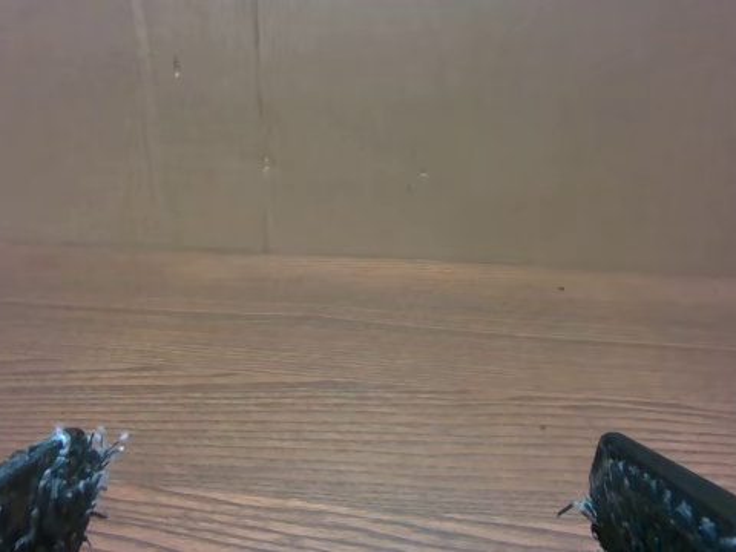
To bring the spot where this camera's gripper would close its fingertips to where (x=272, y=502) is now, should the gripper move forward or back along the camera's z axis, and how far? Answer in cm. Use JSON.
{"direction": "forward", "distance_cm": 20.8}

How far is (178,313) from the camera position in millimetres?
505

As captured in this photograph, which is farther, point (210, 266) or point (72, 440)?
point (210, 266)

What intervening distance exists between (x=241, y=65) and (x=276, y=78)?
0.141 feet

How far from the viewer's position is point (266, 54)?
55.5 centimetres

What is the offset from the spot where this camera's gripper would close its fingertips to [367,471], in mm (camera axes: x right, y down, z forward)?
(3, 94, 232)

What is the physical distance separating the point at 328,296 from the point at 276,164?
0.184 metres

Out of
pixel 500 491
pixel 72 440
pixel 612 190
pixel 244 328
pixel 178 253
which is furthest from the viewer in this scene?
pixel 178 253

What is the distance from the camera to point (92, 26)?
21.93 inches

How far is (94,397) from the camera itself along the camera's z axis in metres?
0.384

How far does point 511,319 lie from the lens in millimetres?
507

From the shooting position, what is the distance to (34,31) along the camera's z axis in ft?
1.848

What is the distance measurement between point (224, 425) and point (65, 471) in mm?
296

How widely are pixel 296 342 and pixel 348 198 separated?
22.4 centimetres

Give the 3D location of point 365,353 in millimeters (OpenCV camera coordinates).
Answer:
(-2, 70, 450)

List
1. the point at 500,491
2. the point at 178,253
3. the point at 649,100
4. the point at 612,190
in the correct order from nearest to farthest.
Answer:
the point at 500,491 → the point at 649,100 → the point at 612,190 → the point at 178,253

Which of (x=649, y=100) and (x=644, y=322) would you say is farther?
(x=649, y=100)

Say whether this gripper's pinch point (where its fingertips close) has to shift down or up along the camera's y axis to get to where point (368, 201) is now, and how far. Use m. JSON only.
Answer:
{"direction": "up", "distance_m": 0.126}

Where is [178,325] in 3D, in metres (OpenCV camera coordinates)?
(-0.187, 0.049, 0.484)

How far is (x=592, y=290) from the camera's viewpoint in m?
0.571

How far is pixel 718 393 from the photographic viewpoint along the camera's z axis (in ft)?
1.340

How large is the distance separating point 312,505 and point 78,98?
0.559 meters

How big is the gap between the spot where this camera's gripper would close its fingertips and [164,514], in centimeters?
25.5

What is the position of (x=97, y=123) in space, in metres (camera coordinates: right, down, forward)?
(-0.336, -0.189, 0.602)

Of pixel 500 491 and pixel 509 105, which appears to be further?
pixel 509 105

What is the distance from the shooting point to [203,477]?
318 millimetres

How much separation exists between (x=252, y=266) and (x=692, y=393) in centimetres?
46.8
